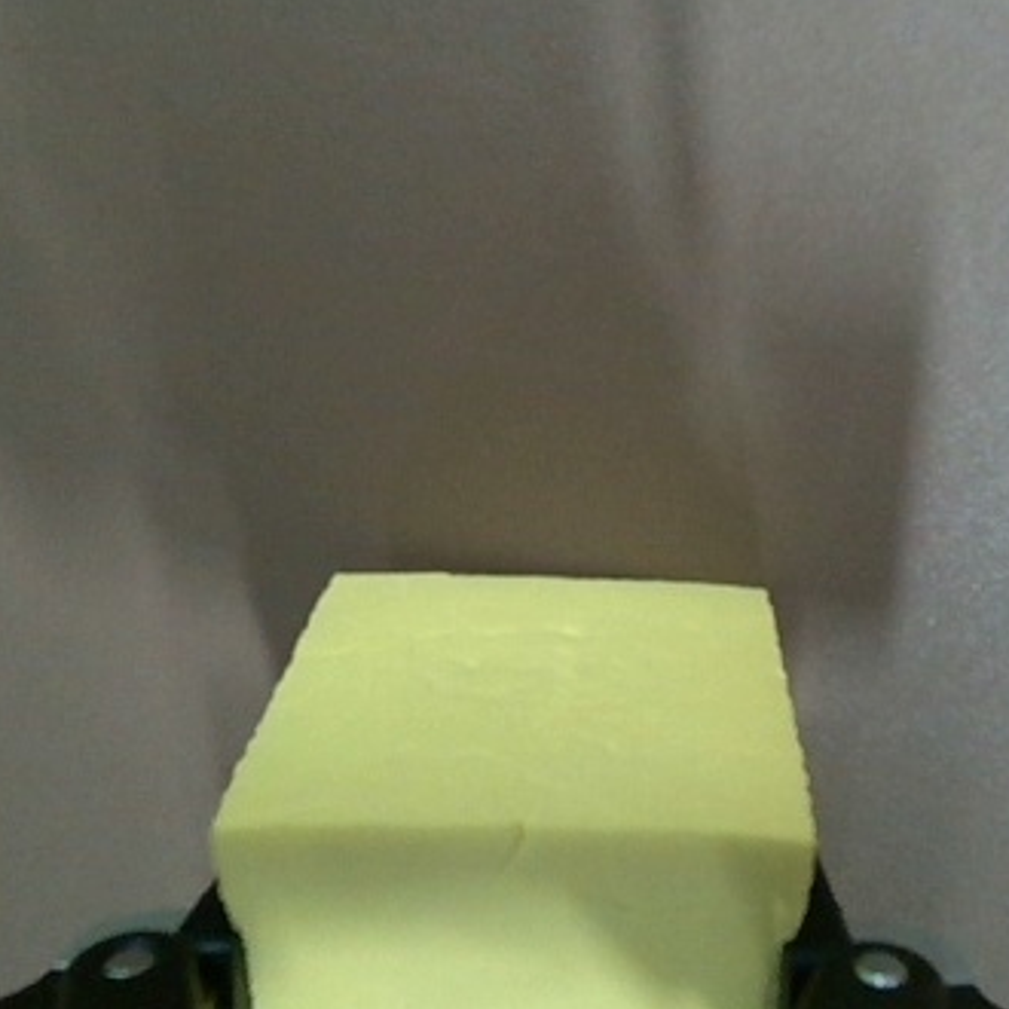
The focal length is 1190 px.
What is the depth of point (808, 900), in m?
0.13
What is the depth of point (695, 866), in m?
0.12
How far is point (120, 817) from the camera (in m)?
0.20
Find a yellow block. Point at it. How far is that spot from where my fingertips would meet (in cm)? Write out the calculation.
Where the fingertips would meet: pixel (537, 895), depth ≈ 16.4 cm
Yellow block: pixel (518, 817), depth ≈ 11.7 cm
Ahead = object depth − fingertip depth = 11.7 − 16.4 = -4.7 cm
Right of the fingertips ≈ 0.1 cm
Down from the fingertips ≈ -2.6 cm
Total distance = √(ahead² + right² + down²) = √((-4.7)² + 0.1² + (-2.6)²) = 5.4 cm
